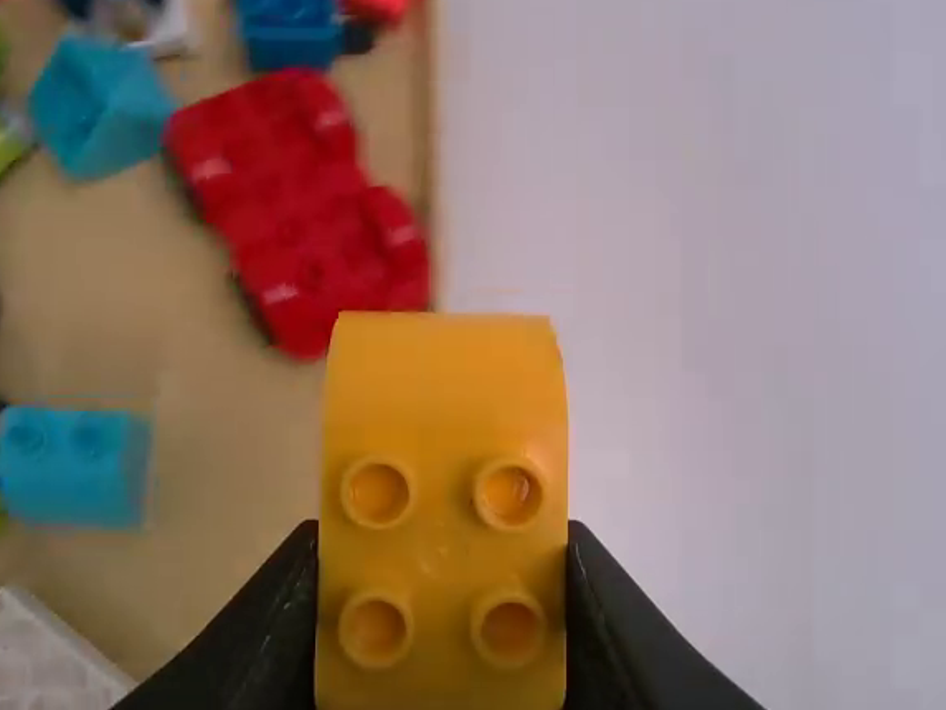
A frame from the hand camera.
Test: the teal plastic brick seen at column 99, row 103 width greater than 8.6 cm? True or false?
False

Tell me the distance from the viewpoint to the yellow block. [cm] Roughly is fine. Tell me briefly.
Looks like 8 cm.

